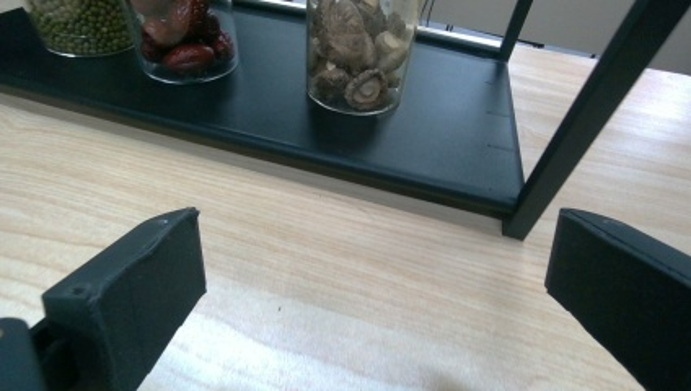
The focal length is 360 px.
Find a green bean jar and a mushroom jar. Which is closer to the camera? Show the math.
Green bean jar: at (80, 26), depth ≈ 22.8 cm
Mushroom jar: at (360, 31), depth ≈ 18.8 cm
Compare the depths: 18.8 < 22.8
Closer to the camera: mushroom jar
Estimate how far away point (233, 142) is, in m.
0.185
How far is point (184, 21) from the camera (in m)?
0.206
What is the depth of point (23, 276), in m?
0.132
